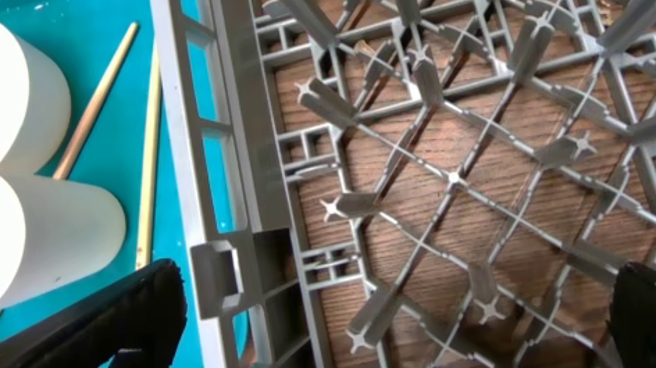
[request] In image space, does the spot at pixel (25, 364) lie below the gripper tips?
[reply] Yes.
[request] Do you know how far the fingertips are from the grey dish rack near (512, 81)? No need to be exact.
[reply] About 19 cm.
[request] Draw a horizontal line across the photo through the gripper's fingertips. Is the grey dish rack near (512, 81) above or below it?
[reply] Above.
